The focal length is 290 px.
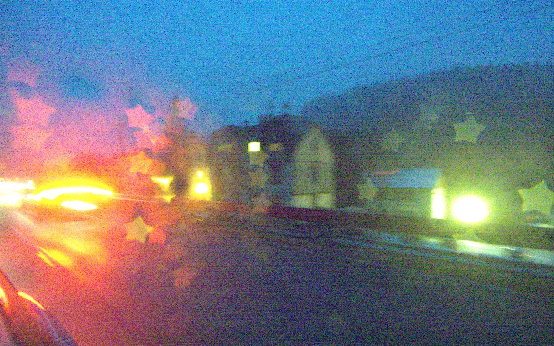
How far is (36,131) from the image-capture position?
3.65 metres

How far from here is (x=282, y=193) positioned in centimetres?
2860

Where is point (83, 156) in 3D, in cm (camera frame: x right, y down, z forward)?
(-4398, -360, 6701)

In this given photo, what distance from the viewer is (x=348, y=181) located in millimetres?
33368

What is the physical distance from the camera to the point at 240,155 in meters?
33.3

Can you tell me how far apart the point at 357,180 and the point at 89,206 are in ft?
98.0

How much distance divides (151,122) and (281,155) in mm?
25313

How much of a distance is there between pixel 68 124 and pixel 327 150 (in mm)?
30052

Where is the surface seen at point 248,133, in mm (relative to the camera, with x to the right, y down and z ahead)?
(-3179, -4854, 37126)

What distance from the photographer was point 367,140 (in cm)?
3734

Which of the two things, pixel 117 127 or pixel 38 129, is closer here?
pixel 38 129

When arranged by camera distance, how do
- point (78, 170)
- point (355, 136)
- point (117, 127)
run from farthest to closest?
point (78, 170)
point (355, 136)
point (117, 127)

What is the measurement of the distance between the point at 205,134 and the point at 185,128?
37.3 m

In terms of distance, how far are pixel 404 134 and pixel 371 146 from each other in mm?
4577

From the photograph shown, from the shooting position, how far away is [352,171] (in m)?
34.2

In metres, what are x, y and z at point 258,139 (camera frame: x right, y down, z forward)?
(-1.55, -3.52, 31.76)

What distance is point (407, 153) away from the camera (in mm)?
34314

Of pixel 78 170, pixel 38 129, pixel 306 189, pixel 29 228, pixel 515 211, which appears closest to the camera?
pixel 38 129

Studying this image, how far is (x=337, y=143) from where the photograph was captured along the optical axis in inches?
1359

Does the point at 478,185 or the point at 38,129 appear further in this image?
the point at 478,185

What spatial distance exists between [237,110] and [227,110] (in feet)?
0.60

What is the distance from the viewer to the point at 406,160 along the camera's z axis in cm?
3216

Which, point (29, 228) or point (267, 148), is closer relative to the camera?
point (29, 228)
